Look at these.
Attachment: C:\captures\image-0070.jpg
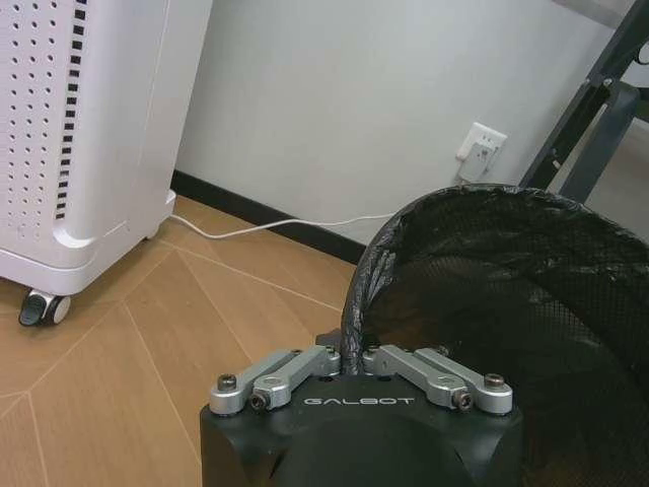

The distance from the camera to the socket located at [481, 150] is 87.2cm.
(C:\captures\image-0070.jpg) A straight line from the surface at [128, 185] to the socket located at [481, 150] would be 70.6cm long.
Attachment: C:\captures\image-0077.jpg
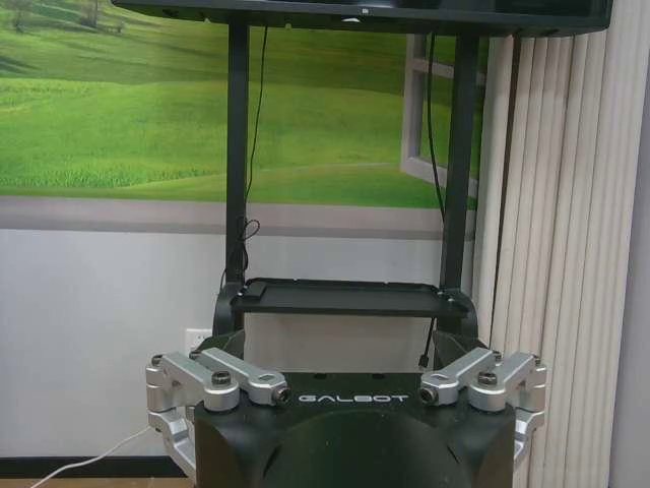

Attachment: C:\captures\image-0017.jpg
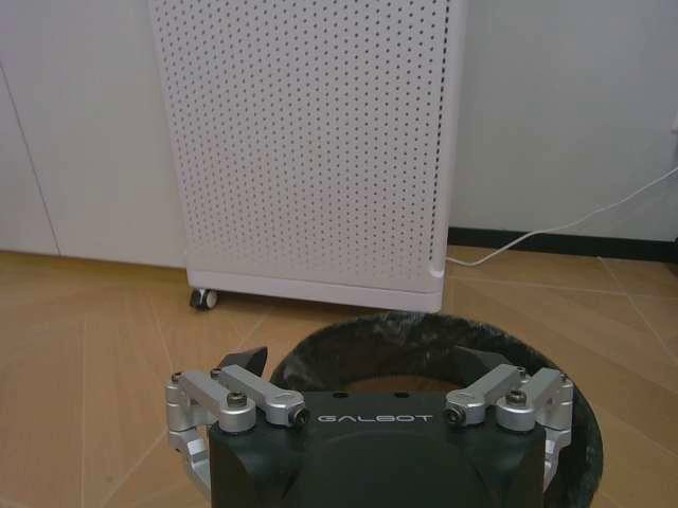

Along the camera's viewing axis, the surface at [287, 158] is 76.7cm out.
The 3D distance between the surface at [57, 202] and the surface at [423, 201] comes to 88.9cm.
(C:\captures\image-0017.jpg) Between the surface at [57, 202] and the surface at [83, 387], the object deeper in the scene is the surface at [57, 202].
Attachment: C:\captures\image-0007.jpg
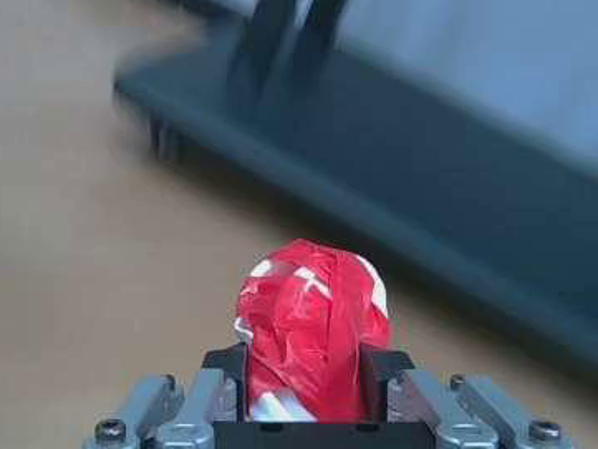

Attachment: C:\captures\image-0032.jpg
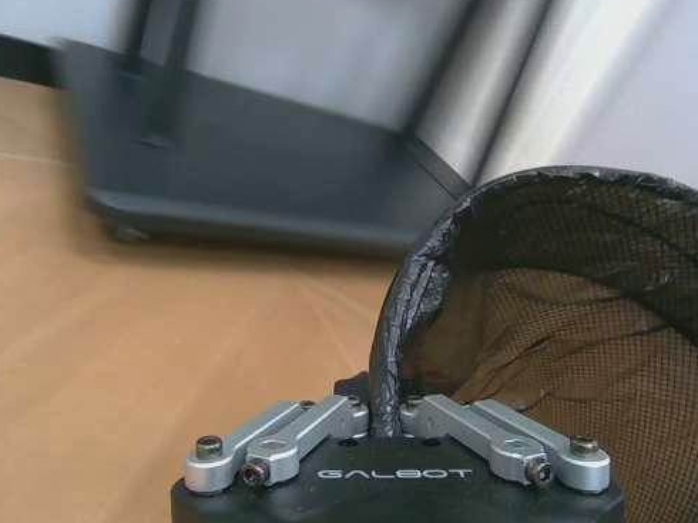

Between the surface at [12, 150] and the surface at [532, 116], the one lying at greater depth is the surface at [532, 116].
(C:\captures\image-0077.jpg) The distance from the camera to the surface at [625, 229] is 95.2cm.
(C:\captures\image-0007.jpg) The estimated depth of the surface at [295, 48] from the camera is 81.3cm.
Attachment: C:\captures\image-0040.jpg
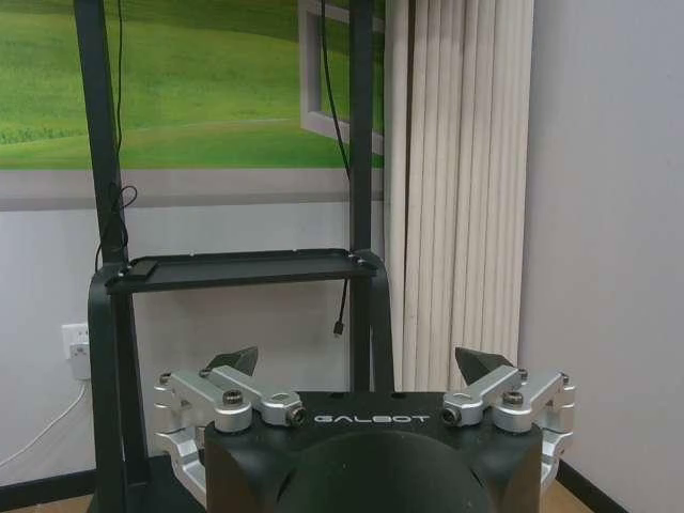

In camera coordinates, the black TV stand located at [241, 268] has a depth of 80.2cm.
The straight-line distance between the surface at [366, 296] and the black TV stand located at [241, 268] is 30.4cm.
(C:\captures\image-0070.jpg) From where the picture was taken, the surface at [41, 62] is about 39.0cm away.
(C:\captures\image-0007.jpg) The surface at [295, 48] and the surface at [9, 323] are 51.4cm apart.
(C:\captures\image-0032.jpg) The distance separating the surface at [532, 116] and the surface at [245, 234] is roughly 80.1cm.
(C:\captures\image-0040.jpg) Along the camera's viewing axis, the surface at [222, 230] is 99.0cm out.
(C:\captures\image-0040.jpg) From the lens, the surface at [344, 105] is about 101.2cm away.
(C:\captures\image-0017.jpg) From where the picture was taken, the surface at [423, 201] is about 73.3cm away.
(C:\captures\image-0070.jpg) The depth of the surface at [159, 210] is 72.2cm.
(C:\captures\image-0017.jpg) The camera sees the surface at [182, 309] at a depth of 96.2cm.
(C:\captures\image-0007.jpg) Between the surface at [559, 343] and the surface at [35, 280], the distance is 42.2cm.
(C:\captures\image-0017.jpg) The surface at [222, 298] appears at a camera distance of 100.2cm.
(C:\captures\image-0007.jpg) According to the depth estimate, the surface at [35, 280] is 47.4cm from the camera.
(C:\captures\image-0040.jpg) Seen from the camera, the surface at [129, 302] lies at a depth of 85.3cm.
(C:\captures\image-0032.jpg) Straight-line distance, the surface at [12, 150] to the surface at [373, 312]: 48.4cm.
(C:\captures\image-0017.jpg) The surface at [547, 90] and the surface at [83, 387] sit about 123.7cm from each other.
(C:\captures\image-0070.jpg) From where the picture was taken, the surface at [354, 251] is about 102.9cm away.
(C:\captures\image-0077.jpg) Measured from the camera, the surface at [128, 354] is 106.7cm away.
